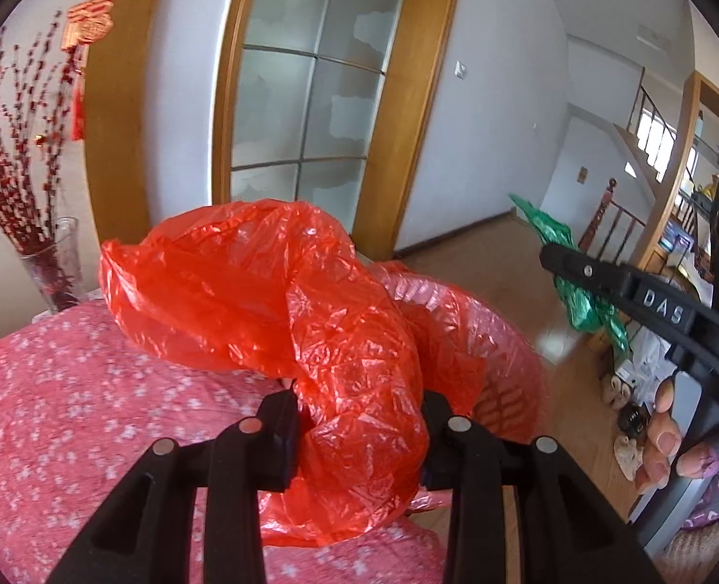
Tell me how far into the scene the spot at (x=576, y=409) sits, measured from the camera.
113 centimetres

Which one is farther, camera-wise: the spot at (x=474, y=90) or the spot at (x=391, y=425)?
The spot at (x=474, y=90)

Who is nearer to the camera, the spot at (x=520, y=230) or the spot at (x=400, y=466)?
The spot at (x=400, y=466)

